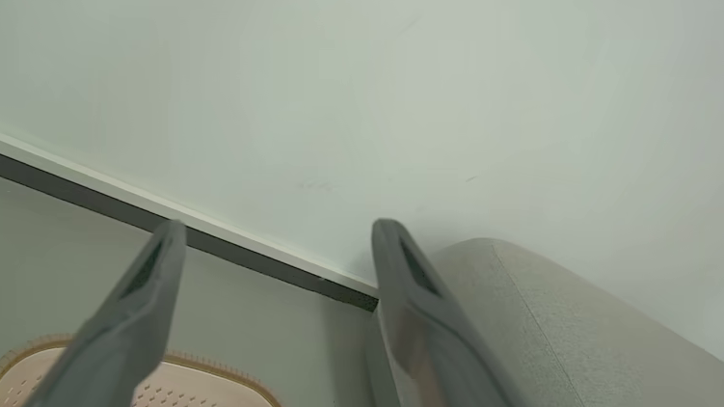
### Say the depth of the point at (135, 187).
roughly 0.644 m

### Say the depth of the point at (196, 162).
roughly 0.645 m

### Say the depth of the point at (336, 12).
roughly 0.574 m

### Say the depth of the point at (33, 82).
roughly 0.514 m

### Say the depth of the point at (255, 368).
roughly 0.657 m

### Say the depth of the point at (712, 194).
roughly 0.951 m

